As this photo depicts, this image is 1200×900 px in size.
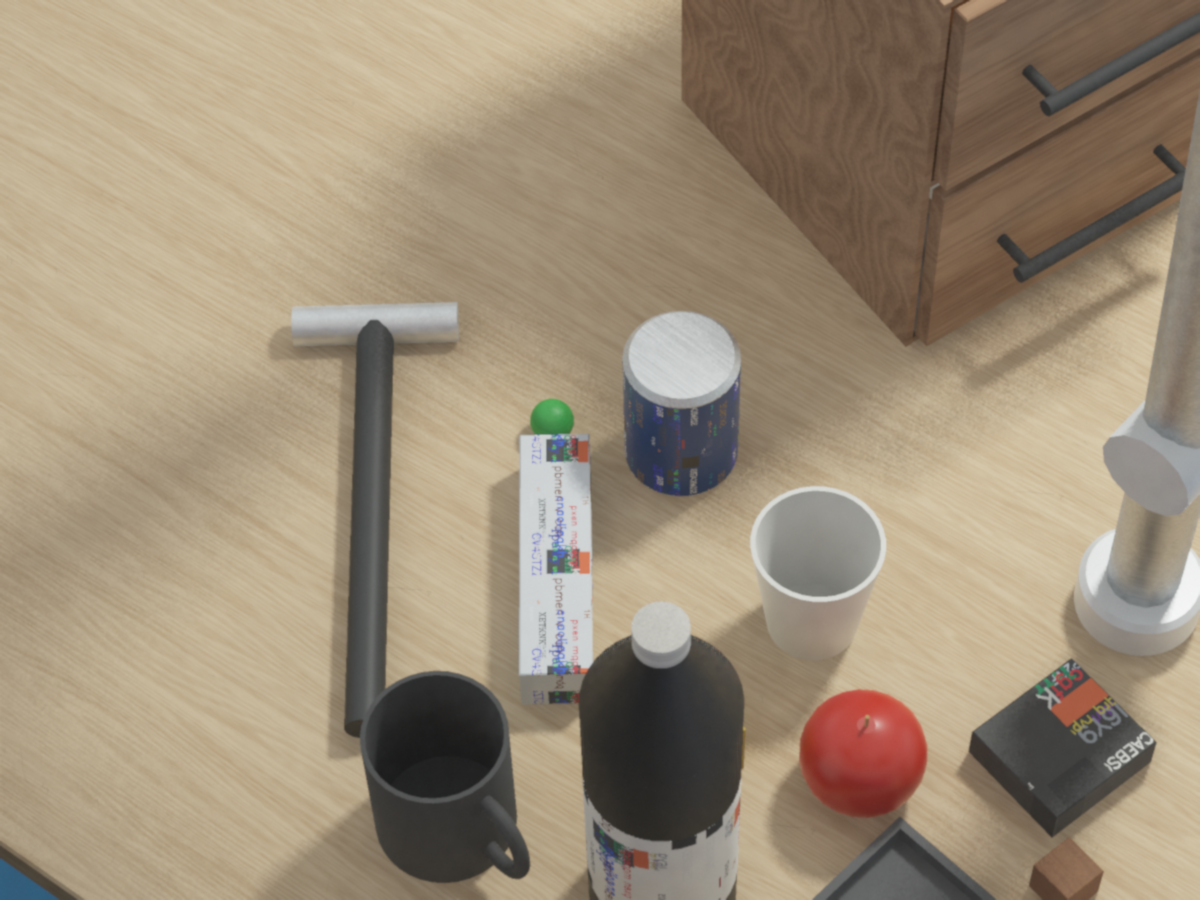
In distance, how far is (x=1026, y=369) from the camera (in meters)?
1.955

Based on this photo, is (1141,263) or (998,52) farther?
(1141,263)

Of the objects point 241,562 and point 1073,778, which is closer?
point 1073,778

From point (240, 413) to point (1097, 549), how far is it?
56.7 cm

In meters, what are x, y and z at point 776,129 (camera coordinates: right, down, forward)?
(0.118, -0.215, 1.974)

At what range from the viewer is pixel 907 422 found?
193.4 cm

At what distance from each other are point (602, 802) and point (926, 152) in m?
0.471

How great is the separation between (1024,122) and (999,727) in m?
0.373

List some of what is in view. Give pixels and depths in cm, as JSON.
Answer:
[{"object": "box", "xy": [1061, 747], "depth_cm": 176.8}]

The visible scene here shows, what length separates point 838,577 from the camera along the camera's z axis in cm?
184.9

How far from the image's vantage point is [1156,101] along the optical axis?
189.9 centimetres

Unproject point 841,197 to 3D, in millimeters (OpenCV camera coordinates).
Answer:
(159, -166, 1938)

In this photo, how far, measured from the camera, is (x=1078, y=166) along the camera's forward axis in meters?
1.900

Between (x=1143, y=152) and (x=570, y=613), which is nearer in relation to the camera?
(x=570, y=613)

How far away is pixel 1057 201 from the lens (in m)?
1.918

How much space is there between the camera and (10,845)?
5.827 ft

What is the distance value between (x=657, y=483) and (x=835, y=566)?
5.19 inches

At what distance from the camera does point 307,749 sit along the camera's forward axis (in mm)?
1808
